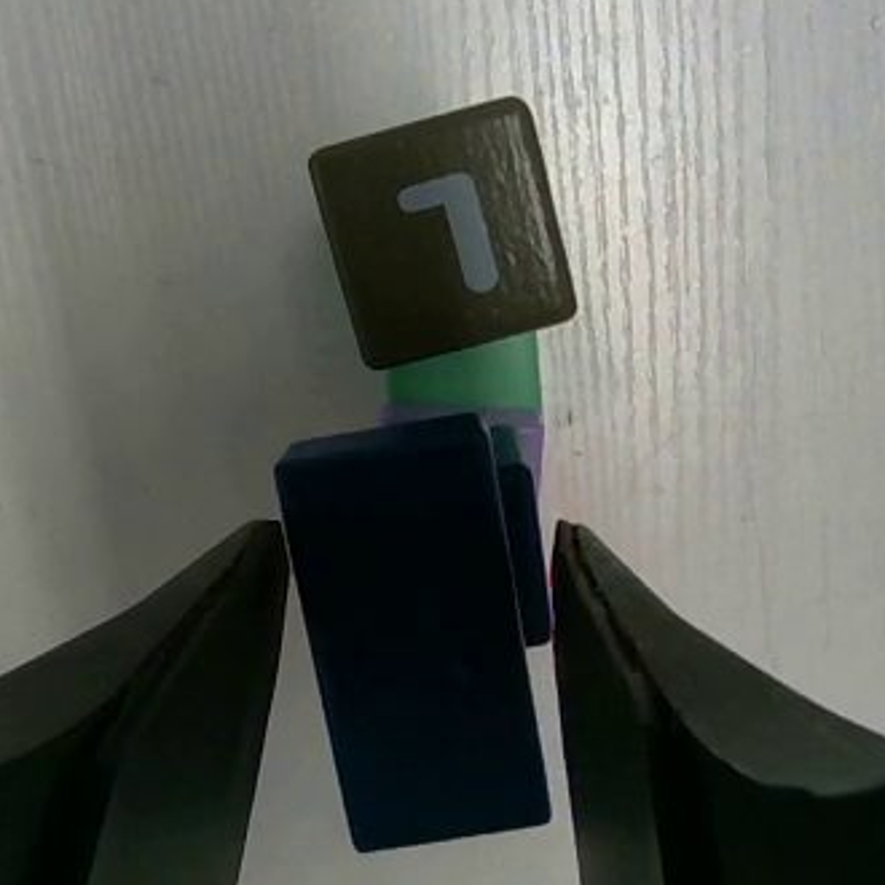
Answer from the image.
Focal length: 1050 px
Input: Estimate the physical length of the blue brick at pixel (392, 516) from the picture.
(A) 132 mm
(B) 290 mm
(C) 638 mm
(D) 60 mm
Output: D
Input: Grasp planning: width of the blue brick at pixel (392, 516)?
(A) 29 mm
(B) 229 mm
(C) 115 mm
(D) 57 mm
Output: A
